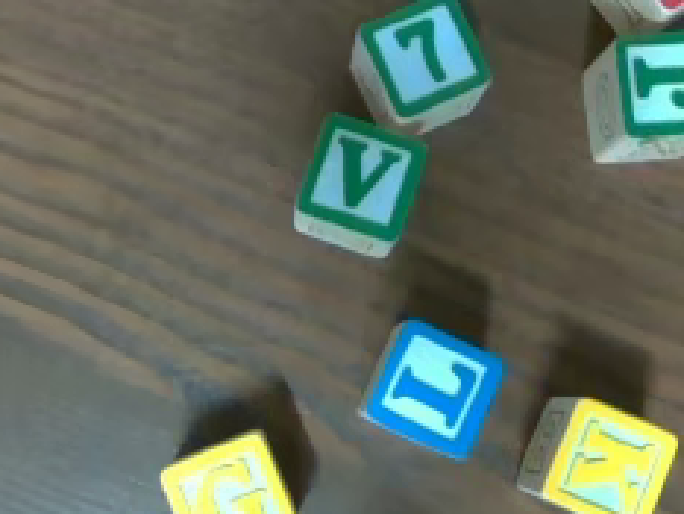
Could you work out the distance between the spot at (x=36, y=342) and the spot at (x=359, y=442)? Give it in m. Answer: Roughly 0.10 m in a straight line.
What's the range from the camera to the spot at (x=36, y=342)? Give it in m. Answer: Looks like 0.29 m.
What is the distance between the camera and the spot at (x=201, y=392)? Give it in m. Answer: 0.29 m or so.
So how far away from us is the spot at (x=609, y=63) in this picture? Give it in m. Answer: Approximately 0.29 m.
